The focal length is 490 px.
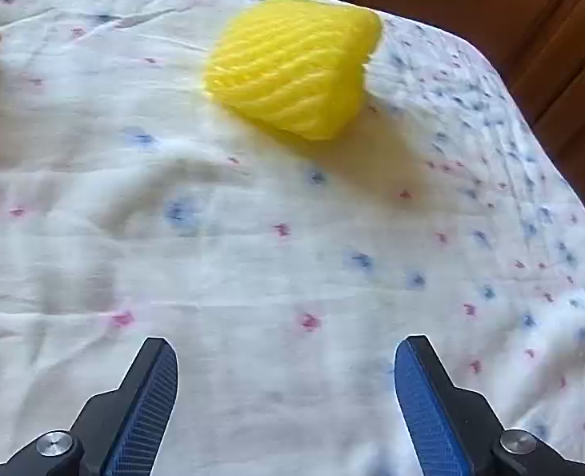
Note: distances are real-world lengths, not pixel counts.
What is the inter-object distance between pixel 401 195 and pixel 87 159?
0.499ft

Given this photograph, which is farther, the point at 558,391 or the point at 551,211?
the point at 551,211

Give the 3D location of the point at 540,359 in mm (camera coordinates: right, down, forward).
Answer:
(120, 59, 216)

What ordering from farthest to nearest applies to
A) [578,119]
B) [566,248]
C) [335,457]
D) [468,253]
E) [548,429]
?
[578,119]
[566,248]
[468,253]
[548,429]
[335,457]

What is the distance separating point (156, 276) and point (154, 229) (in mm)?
20

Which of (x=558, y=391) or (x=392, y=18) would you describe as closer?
(x=558, y=391)

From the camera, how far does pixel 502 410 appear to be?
19.4 cm

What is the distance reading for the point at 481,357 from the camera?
0.21 metres

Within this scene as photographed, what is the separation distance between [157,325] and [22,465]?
0.10 metres

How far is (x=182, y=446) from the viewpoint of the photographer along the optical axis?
14.6cm

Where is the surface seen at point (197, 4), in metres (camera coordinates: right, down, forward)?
(-0.060, -0.147, 0.288)

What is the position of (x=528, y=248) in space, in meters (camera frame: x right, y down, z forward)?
(0.135, 0.007, 0.266)

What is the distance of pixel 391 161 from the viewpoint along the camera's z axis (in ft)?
0.87

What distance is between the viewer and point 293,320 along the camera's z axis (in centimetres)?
18.9

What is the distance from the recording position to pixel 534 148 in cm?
33.8

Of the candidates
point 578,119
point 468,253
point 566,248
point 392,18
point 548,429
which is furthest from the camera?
point 578,119

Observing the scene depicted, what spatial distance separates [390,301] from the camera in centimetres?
21.0

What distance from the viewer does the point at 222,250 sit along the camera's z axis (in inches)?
7.67

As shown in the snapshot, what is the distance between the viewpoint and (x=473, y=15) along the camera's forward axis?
0.71 m

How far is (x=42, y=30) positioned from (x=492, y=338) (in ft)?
0.90

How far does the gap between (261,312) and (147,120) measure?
10.4 centimetres

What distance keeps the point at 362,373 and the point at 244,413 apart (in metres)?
0.05

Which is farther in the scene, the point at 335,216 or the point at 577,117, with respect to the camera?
the point at 577,117
